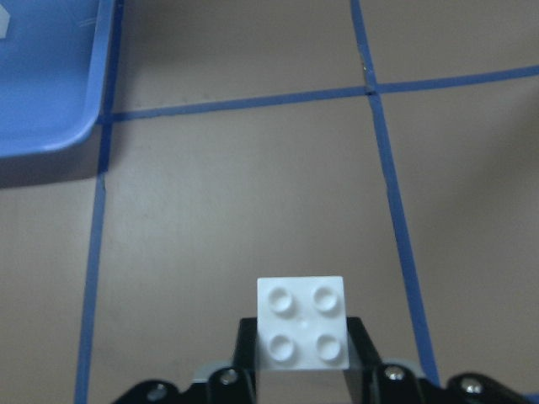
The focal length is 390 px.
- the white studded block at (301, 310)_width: 3.1 cm.
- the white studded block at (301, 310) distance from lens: 14.0 cm.
